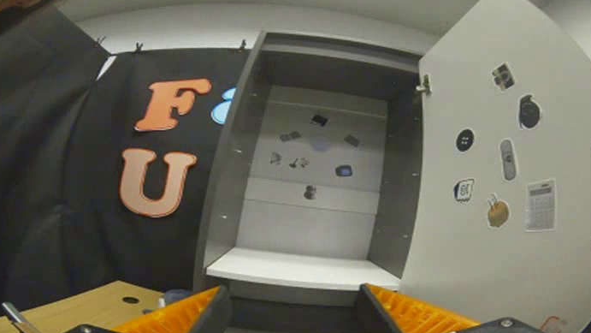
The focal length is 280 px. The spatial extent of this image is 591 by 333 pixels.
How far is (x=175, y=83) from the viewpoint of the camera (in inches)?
39.68

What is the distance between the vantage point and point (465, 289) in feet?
0.870

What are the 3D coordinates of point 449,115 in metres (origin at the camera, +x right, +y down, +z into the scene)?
(0.257, -0.101, 0.399)

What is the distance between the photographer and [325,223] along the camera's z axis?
2.492 ft

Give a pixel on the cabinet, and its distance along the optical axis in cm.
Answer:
(315, 195), 77.2 cm

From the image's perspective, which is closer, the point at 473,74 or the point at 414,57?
the point at 473,74

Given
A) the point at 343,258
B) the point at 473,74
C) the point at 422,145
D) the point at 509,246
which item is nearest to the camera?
the point at 509,246

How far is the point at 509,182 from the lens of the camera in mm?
238

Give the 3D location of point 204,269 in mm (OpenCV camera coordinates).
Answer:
(-158, 201, 426)

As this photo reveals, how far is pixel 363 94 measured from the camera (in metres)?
0.802

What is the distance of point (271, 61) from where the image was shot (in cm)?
62.4

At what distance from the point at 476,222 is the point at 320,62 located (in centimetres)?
51.3

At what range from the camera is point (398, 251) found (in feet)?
1.757

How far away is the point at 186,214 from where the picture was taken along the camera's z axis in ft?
2.990

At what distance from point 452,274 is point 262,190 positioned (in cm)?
56.3

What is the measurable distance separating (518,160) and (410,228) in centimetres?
31.6

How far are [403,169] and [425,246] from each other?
0.258m

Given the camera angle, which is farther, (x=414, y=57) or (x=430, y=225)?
(x=414, y=57)

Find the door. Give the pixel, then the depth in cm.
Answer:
(520, 195), 21.6 cm
